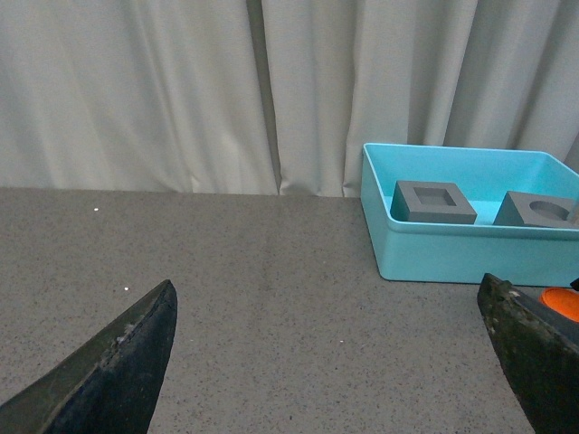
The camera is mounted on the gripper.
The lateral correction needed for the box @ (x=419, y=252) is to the right.
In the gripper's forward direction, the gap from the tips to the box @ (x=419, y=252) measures 11.6 in.
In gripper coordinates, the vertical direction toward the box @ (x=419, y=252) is down.
